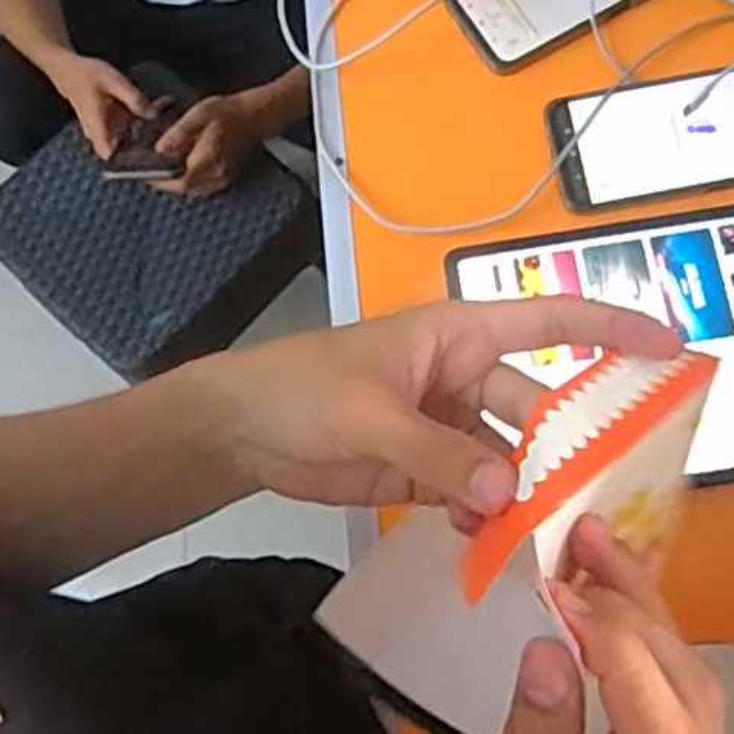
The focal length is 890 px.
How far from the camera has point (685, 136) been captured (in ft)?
1.737

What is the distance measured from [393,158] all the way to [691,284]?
0.206m

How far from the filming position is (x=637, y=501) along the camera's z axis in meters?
0.298

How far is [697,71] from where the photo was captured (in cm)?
53.7

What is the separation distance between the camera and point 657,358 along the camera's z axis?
294mm

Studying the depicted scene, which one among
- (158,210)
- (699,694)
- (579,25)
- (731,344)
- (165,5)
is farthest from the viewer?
(165,5)

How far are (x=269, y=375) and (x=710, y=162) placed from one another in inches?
13.49

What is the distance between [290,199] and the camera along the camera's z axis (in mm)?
973

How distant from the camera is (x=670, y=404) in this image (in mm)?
287

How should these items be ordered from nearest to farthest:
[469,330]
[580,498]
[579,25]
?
1. [580,498]
2. [469,330]
3. [579,25]

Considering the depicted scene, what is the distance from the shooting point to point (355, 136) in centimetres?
57.5

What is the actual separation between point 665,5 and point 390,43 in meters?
0.187

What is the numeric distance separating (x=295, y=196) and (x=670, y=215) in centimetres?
52.7

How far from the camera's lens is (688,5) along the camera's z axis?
55.5 centimetres

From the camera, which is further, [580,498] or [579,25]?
[579,25]

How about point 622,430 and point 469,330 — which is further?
point 469,330

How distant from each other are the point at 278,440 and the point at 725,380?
0.299m

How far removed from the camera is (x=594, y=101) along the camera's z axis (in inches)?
21.41

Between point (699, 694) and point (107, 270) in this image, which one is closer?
point (699, 694)

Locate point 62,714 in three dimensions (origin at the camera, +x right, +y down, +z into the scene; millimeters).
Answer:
(-80, 92, 260)

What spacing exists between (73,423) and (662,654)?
25.1cm

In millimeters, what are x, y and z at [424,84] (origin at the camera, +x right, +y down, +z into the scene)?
(38, -188, 574)

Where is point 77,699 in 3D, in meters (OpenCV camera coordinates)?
(-0.079, 0.091, 0.268)
